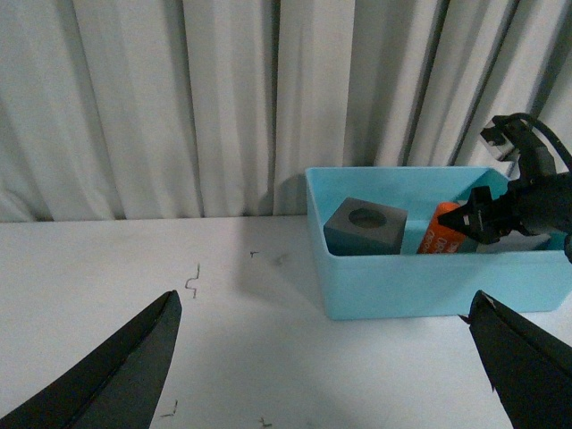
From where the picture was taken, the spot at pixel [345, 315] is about 43 centimetres away.
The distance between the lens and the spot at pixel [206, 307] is 45 centimetres.
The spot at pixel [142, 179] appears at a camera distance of 58 centimetres.
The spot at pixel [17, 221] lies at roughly 62 centimetres from the camera.
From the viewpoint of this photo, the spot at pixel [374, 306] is 42 centimetres away.
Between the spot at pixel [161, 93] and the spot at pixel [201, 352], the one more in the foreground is the spot at pixel [201, 352].
